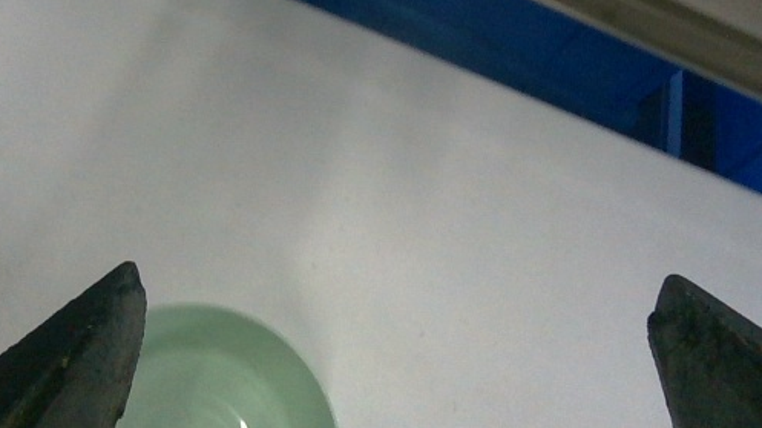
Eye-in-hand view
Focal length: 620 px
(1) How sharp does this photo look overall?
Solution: It looks soft and slightly blurry, with some grain.
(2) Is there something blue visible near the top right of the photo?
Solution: Yes, there is
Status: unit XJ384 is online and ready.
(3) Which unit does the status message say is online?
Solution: XJ384
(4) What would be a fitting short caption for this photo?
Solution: Green dish between dark gripper fingers
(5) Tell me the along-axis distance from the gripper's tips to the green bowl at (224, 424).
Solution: 94 millimeters
